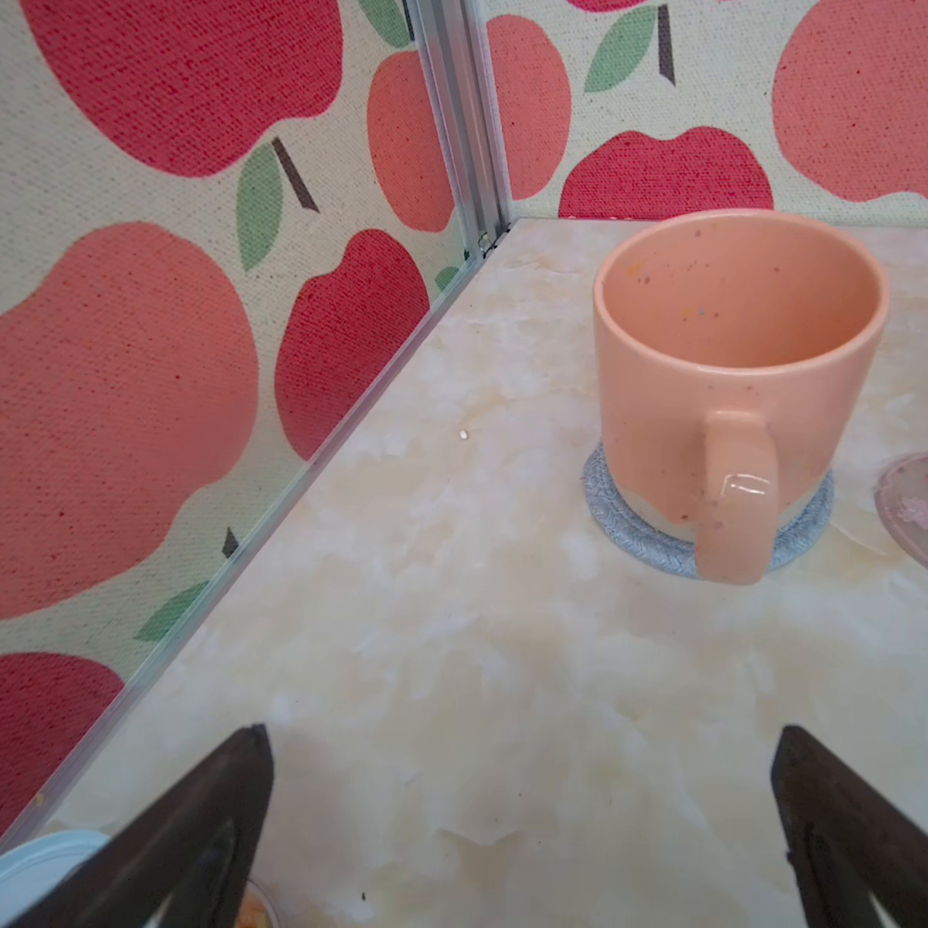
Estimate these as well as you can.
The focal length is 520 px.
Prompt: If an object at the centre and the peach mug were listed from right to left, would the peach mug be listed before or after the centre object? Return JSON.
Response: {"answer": "before"}

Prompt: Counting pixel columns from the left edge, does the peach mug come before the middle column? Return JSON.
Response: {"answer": "no"}

